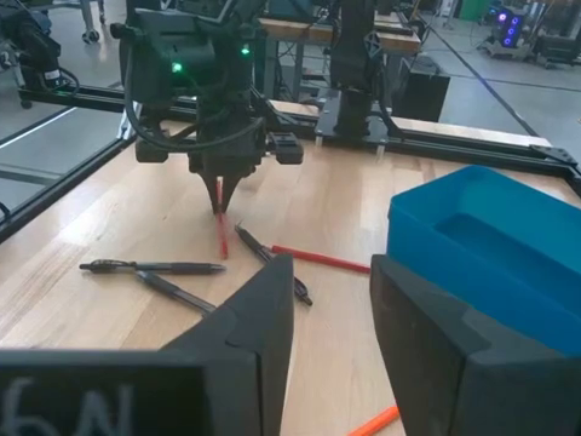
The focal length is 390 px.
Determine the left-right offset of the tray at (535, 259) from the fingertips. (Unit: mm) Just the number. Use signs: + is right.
277

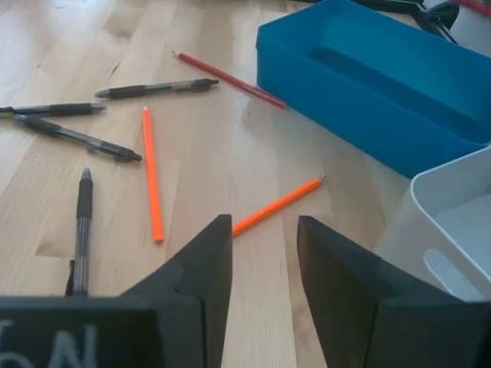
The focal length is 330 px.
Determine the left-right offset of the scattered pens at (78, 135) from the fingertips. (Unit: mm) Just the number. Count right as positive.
-156

